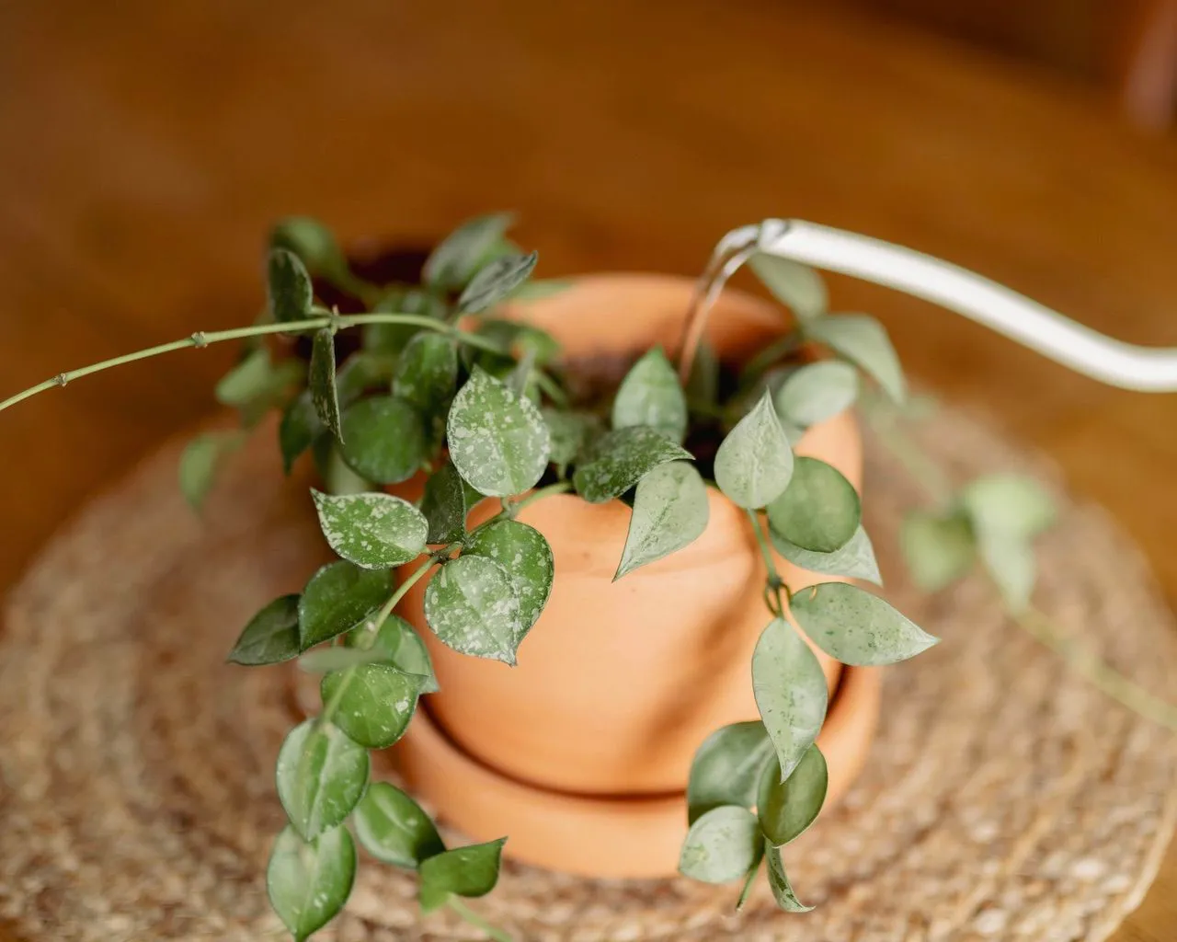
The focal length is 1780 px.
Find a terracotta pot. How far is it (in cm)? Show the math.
Pixel: (640, 623)
Edge pixels: (570, 787), (725, 293)
Span in pixels = √((725 - 570)² + (787 - 293)²) = 518 px
True span ≈ 13.1 cm
Depth = focal length · true span / span in pixels = 1780 · 13.1 / 518 = 45.0 cm
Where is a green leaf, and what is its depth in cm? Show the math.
Pixel: (789, 693)
Edge pixels: (780, 618), (795, 766)
Span in pixels = √((795 - 780)² + (766 - 618)²) = 149 px
True span ≈ 3.5 cm
Depth = focal length · true span / span in pixels = 1780 · 3.5 / 149 = 41.8 cm
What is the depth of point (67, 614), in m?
0.57
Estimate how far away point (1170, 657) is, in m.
0.56
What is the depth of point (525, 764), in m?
0.47
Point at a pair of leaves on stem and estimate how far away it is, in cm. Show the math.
Pixel: (980, 536)
Edge pixels: (905, 559), (1054, 513)
Span in pixels = √((1054 - 905)² + (559 - 513)²) = 156 px
True span ≈ 5.0 cm
Depth = focal length · true span / span in pixels = 1780 · 5.0 / 156 = 57.1 cm
